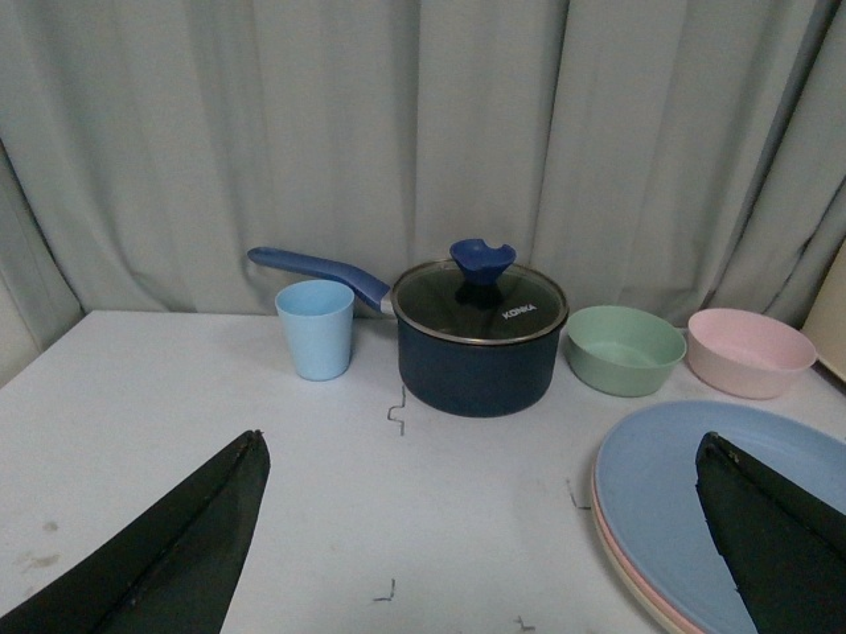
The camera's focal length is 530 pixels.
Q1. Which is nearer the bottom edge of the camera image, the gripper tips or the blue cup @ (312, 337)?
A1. The gripper tips are nearer the bottom of the camera image than the blue cup @ (312, 337).

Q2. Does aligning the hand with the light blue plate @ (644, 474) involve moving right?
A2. yes

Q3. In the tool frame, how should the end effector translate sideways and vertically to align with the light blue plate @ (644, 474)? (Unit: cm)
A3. To center the light blue plate @ (644, 474) on the tool axis, the gripper moves 17.0 centimetres right and 24.6 centimetres down.

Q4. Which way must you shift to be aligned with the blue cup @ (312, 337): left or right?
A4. With the gripper as reference, the blue cup @ (312, 337) sits to the left.

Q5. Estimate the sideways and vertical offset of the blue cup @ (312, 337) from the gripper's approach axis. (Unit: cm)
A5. In the gripper frame, pointing the fingers straight at the blue cup @ (312, 337) calls for a shift of 11.3 centimetres left and 19.3 centimetres down.

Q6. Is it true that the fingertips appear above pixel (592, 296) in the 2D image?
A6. No.

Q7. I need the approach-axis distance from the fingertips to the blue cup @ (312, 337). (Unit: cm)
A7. Along where the gripper points, the separation between its tips and the blue cup @ (312, 337) is 35.2 centimetres.

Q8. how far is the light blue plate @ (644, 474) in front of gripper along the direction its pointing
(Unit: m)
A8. Depth-wise, along the approach, the light blue plate @ (644, 474) lies in front of the fingers by 0.227 metres.

